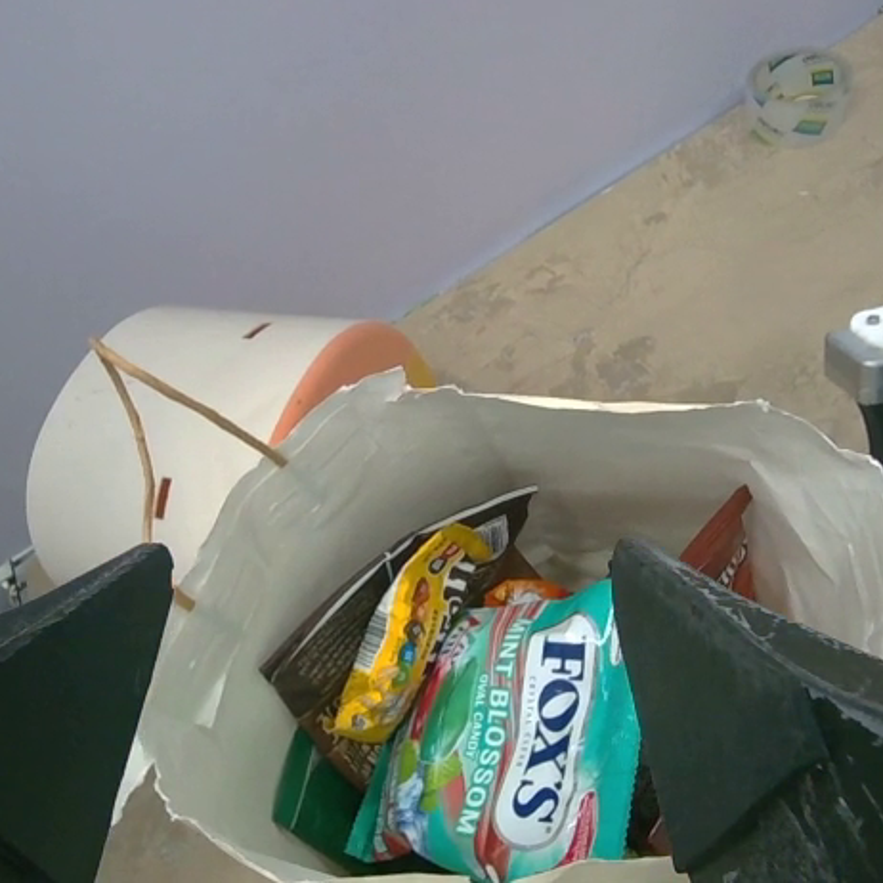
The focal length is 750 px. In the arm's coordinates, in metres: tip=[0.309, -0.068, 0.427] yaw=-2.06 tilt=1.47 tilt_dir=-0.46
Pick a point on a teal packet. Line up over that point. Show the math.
Teal packet: at (503, 778)
Where the gripper would land: (538, 767)
Offset right in the picture: about -0.016 m
Offset up in the picture: about -0.003 m
Picture right, in the arm's axes = (cos(yaw), sin(yaw)) = (cos(-2.06), sin(-2.06)) = (-0.470, -0.883)
Picture up, in the arm's axes = (-sin(yaw), cos(yaw)) = (0.883, -0.470)
Move = offset right * picture right + offset up * picture up = -0.016 * (-0.470, -0.883) + (-0.003) * (0.883, -0.470) = (0.005, 0.016) m
Goal = tip + move = (0.309, -0.068) + (0.005, 0.016) = (0.314, -0.052) m
Length of the move = sqrt(0.005^2 + 0.016^2) = 0.017 m
Lined up already (within 0.02 m)? 0.017 < 0.02, so yes
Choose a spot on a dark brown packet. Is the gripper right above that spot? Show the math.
Dark brown packet: at (308, 671)
Where the gripper would land: (538, 767)
Offset right in the picture: about -0.105 m
Offset up in the picture: about 0.049 m
Picture right, in the arm's axes = (cos(yaw), sin(yaw)) = (cos(-2.06), sin(-2.06)) = (-0.470, -0.883)
Picture up, in the arm's axes = (-sin(yaw), cos(yaw)) = (0.883, -0.470)
Move = offset right * picture right + offset up * picture up = -0.105 * (-0.470, -0.883) + 0.049 * (0.883, -0.470) = (0.093, 0.070) m
Goal = tip + move = (0.309, -0.068) + (0.093, 0.070) = (0.402, 0.002) m
Length of the move = sqrt(0.093^2 + 0.070^2) = 0.116 m
Lined up (within 0.02 m)? 0.116 >= 0.02, so no
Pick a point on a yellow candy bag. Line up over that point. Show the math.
Yellow candy bag: at (413, 616)
Where the gripper would land: (538, 767)
Offset right in the picture: about -0.057 m
Offset up in the picture: about 0.076 m
Picture right, in the arm's axes = (cos(yaw), sin(yaw)) = (cos(-2.06), sin(-2.06)) = (-0.470, -0.883)
Picture up, in the arm's axes = (-sin(yaw), cos(yaw)) = (0.883, -0.470)
Move = offset right * picture right + offset up * picture up = -0.057 * (-0.470, -0.883) + 0.076 * (0.883, -0.470) = (0.094, 0.015) m
Goal = tip + move = (0.309, -0.068) + (0.094, 0.015) = (0.403, -0.053) m
Length of the move = sqrt(0.094^2 + 0.015^2) = 0.095 m
Lined up already (within 0.02 m)? 0.095 >= 0.02, so no
